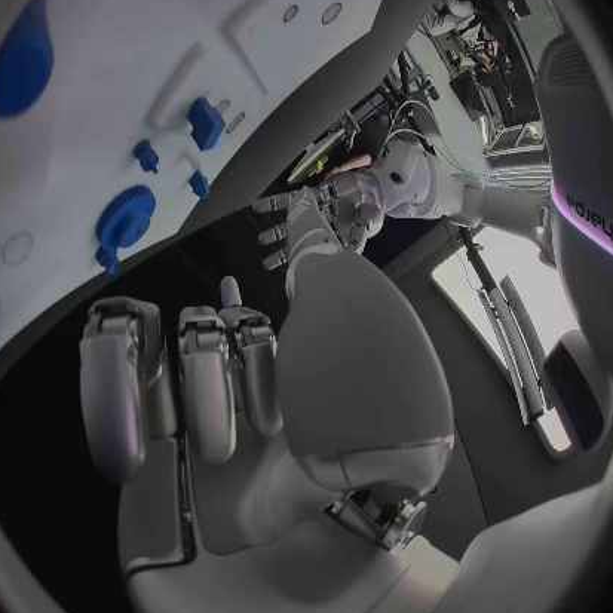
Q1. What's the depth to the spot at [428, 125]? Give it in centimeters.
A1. Estimated at 105.2 centimeters.

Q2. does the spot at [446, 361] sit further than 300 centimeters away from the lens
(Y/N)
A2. N

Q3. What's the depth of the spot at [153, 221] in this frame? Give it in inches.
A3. The spot at [153, 221] sits about 7.2 inches away.

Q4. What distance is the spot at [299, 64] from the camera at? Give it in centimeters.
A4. Approximately 14.1 centimeters.

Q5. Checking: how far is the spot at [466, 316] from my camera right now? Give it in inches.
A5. About 58.7 inches from the camera.

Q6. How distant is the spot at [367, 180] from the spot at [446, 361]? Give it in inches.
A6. The distance is about 66.3 inches.

